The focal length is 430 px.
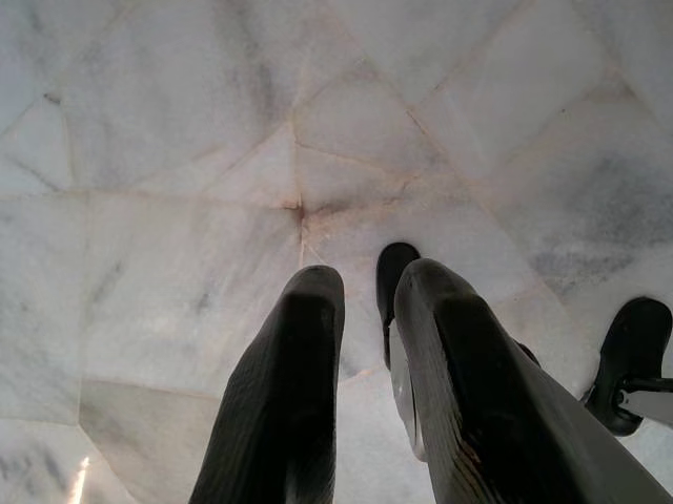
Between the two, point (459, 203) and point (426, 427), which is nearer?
point (426, 427)

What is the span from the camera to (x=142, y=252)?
715 millimetres

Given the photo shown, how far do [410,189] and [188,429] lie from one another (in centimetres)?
54.4

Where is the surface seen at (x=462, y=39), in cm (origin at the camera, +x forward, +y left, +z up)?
(62.7, -18.2, 32.3)

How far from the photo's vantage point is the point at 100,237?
0.725 m

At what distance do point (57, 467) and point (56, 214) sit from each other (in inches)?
17.94

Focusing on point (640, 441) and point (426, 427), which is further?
point (640, 441)

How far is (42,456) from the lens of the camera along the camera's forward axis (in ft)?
2.537

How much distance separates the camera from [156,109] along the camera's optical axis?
0.693 metres

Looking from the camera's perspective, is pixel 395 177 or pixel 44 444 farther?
pixel 44 444

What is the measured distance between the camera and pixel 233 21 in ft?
2.190

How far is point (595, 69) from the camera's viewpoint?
0.610m

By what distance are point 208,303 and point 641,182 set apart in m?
0.685

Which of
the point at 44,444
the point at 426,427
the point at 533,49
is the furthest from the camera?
the point at 44,444

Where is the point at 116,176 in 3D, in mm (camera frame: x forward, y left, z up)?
(712, 374, 134)

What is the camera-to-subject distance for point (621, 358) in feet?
2.019

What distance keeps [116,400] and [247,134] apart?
1.678 feet

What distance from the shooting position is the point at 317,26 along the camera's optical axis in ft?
2.136

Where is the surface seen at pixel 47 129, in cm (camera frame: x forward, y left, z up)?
(72.5, 49.9, 21.9)

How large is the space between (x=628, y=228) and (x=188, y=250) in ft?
2.214

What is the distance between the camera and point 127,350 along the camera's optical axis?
73.2 centimetres

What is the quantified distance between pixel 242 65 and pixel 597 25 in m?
0.530

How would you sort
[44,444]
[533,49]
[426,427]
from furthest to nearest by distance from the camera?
[44,444], [533,49], [426,427]
